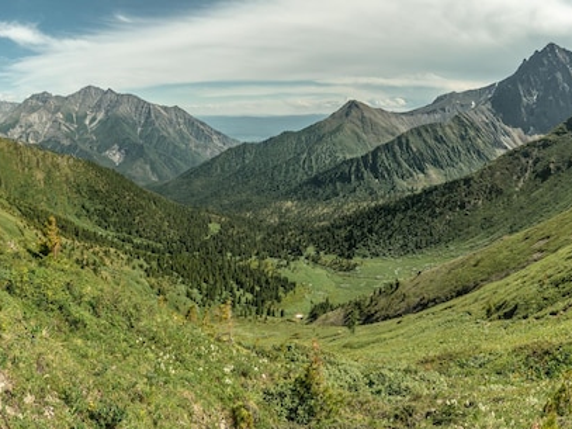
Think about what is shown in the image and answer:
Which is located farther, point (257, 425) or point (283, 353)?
point (283, 353)

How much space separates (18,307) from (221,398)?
13991mm

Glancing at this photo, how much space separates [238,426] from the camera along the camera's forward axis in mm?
28299

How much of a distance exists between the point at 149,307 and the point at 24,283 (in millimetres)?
10218

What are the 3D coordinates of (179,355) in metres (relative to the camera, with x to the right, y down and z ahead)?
(-7.71, 10.07, 32.66)

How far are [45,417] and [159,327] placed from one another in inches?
590

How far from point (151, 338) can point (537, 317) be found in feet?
186

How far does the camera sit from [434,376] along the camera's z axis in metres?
46.9

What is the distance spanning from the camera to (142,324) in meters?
33.8

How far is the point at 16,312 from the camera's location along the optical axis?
25.5 meters

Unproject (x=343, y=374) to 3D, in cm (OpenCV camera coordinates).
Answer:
(519, 1480, 4344)

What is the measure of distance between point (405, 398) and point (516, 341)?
2410cm

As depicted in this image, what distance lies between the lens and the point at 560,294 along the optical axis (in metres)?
71.8

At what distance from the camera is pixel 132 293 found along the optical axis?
130 ft

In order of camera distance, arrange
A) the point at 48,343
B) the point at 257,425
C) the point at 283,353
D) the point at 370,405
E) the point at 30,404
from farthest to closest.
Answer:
the point at 283,353 > the point at 370,405 > the point at 257,425 > the point at 48,343 > the point at 30,404

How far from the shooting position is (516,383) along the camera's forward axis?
129 feet

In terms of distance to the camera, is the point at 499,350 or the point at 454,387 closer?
the point at 454,387

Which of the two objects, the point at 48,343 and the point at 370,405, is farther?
the point at 370,405

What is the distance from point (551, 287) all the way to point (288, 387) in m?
57.8

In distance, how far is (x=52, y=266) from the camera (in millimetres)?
34078

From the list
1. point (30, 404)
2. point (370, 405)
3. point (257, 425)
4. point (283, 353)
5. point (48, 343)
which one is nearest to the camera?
point (30, 404)

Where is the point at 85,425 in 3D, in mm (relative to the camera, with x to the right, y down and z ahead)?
(-9390, 9830, 20859)

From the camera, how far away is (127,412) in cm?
2269
